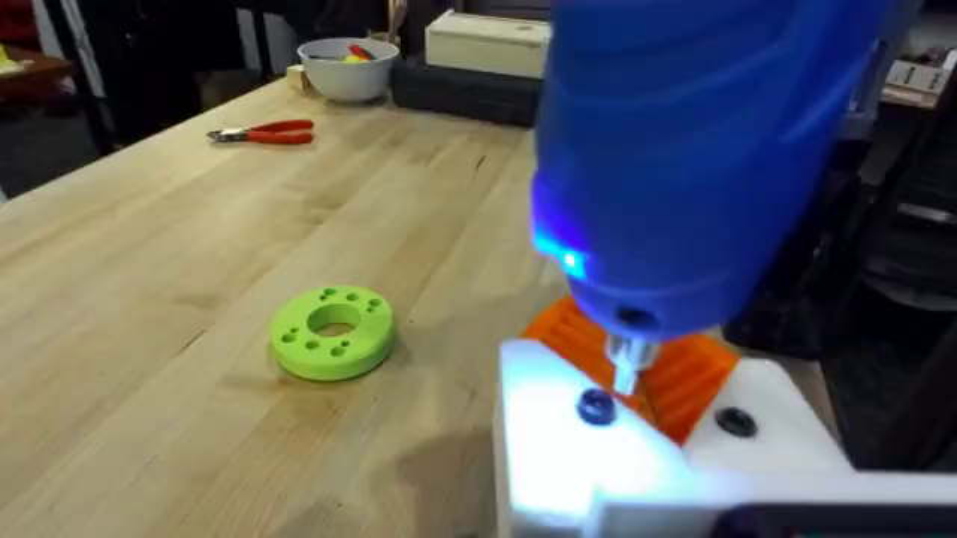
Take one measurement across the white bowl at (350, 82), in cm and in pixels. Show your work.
Physical size ≈ 12.2 cm
Edges: (305, 70), (389, 70)
Size in the image = 389 − 305 = 84 px
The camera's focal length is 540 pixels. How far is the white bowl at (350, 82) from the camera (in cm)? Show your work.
Distance = focal length × physical size / size in the image = 540 × 12.2 / 84 = 78.4 cm
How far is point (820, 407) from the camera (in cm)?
37.9
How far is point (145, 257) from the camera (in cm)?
48.5
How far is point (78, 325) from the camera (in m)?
0.41
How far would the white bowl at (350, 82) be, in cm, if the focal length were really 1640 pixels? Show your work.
Distance = focal length × physical size / size in the image = 1640 × 12.2 / 84 = 238.2 cm
